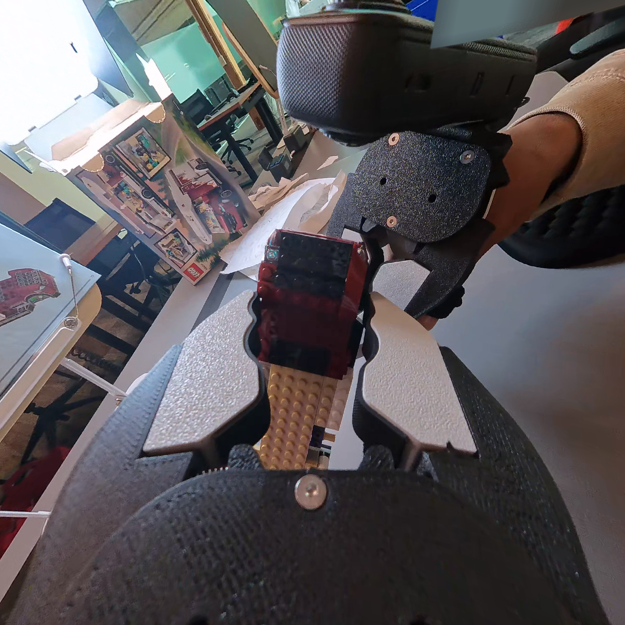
Operator: What's the depth of point <110, 338> in this frame? Answer in cm.
Robot: Somewhere near 173 centimetres.
Operator: Check: point <125, 312> nearer than 400 centimetres to camera? Write 1 for yes and 0 for no.
Robot: 1
Operator: Of the two, point <498, 182> and point <304, 208>, which one is farther back?
Robot: Point <304, 208> is more distant.
Operator: Please report the distance between the lens and point <131, 330>. Answer in cm.
Robot: About 221 centimetres from the camera.
Operator: Compute the depth of point <90, 389> in camera coordinates. Answer in cm.
Robot: Maybe 202 centimetres.
Operator: What's the distance to point <396, 440> from the camera position? Answer in cm.
Robot: Depth: 6 centimetres.
